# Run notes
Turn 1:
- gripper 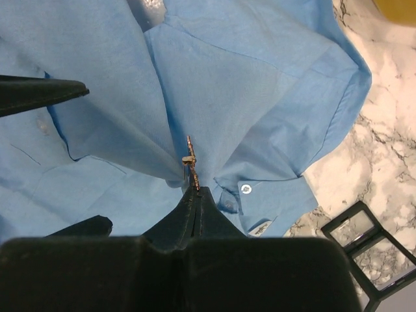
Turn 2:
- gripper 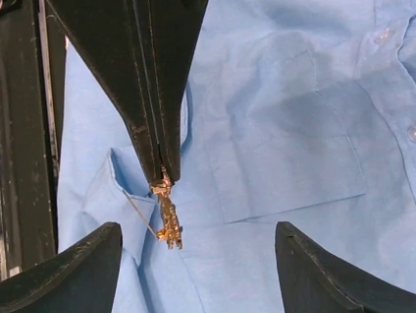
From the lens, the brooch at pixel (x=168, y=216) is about 6.0 inches away.
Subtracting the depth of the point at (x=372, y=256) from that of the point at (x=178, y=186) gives 2.4 inches.
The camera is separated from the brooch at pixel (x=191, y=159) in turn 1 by 5.7 inches.
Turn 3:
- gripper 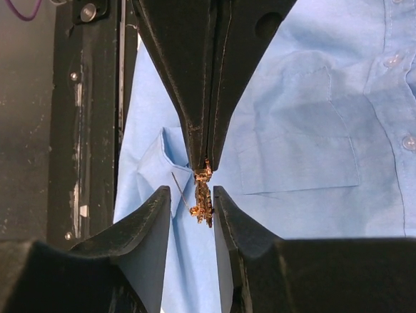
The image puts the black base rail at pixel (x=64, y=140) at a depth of 16.6 inches.
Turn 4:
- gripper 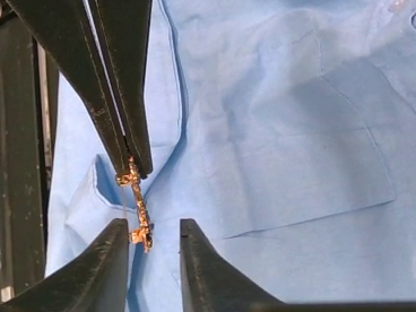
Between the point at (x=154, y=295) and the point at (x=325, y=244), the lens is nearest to the point at (x=325, y=244).
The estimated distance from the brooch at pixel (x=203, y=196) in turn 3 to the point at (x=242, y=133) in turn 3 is 7.1 inches.
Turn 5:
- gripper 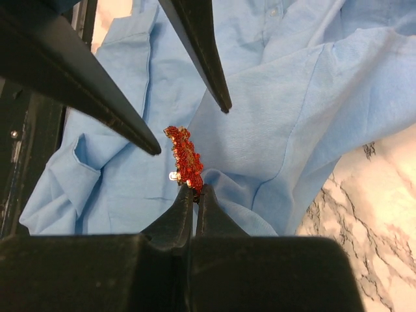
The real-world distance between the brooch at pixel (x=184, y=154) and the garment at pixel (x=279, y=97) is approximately 4.0 inches.
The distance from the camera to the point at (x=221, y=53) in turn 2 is 13.3 inches.
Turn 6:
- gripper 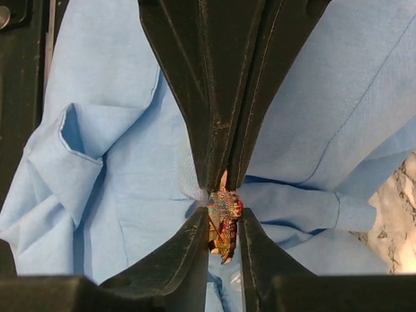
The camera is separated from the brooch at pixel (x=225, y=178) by 5.4 inches.
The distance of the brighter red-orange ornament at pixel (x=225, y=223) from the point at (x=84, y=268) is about 8.6 inches.
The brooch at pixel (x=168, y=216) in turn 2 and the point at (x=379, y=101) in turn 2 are 6.7 inches apart.
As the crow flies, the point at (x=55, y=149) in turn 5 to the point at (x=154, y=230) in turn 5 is 14.4 inches.
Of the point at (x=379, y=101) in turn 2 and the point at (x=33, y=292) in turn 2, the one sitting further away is the point at (x=379, y=101) in turn 2.
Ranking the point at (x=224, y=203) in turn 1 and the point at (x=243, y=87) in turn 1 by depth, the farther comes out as the point at (x=224, y=203) in turn 1.
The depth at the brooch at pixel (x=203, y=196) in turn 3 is 5.4 inches.
